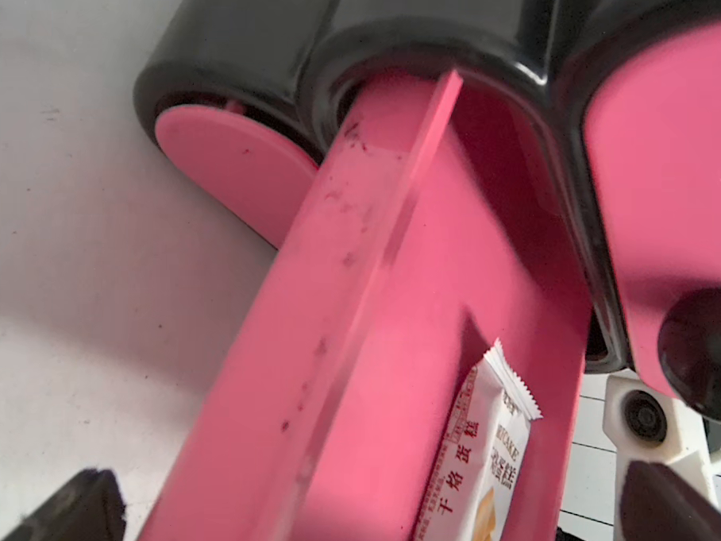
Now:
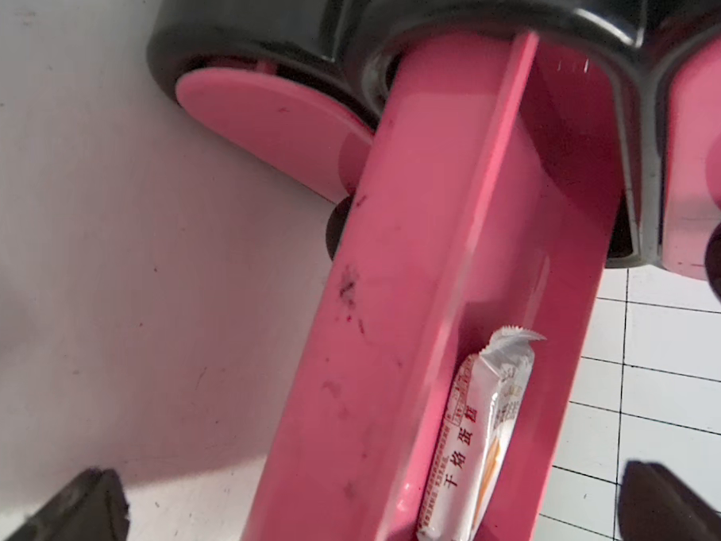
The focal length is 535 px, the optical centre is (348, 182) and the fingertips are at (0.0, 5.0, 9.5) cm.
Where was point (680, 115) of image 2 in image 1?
[599, 160]
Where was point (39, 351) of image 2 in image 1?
[55, 403]
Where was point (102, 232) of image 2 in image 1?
[112, 295]
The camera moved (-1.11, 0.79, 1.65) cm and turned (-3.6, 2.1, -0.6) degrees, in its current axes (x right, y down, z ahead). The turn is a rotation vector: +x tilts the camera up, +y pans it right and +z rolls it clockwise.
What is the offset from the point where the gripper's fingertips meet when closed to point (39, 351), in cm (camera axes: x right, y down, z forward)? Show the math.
In image 1: (55, 403)
Lens distortion: small, but non-square pixels can throw off triangulation
Estimated depth ~ 12.2 cm
Right of the camera ~ -7.1 cm
Down from the camera ~ 3.6 cm
From the fingertips = (right, down, depth) - fingertips = (-7.1, 3.6, 12.2) - (0.0, 5.0, 9.5) = (-7.1, -1.4, 2.7) cm
Between the fingers? no
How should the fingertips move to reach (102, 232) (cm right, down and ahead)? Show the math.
In image 1: (112, 295)
Lens distortion: small, but non-square pixels can throw off triangulation
Estimated depth ~ 13.5 cm
Right of the camera = (x - centre x) * depth / focal length = (102 - 348) * 13.5 / 535 = -6.2 cm
Down from the camera = (y - centre y) * depth / focal length = (232 - 182) * 13.5 / 535 = 1.3 cm
From the fingertips = (right, down, depth) - fingertips = (-6.2, 1.3, 13.5) - (0.0, 5.0, 9.5) = (-6.2, -3.7, 4.0) cm
Between the fingers? no
